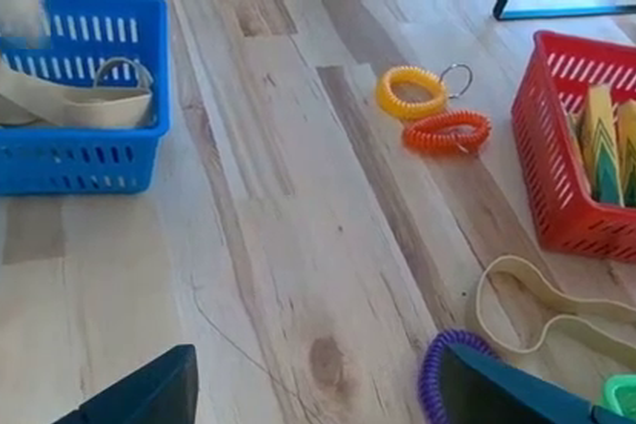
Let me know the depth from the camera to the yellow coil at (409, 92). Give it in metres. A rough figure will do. 0.37 metres
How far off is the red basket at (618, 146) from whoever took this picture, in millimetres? 309 millimetres
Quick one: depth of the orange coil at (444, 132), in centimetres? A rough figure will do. 35 centimetres
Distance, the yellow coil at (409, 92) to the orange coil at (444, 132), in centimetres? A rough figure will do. 5 centimetres
